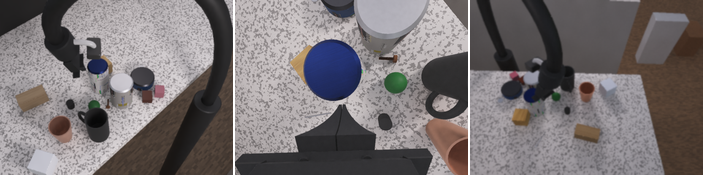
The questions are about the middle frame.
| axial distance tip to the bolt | 4.1 in |
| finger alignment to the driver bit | 2.5 in to the left / 3.3 in down |
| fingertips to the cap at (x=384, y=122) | 4.7 in |
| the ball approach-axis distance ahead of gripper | 2.5 in |
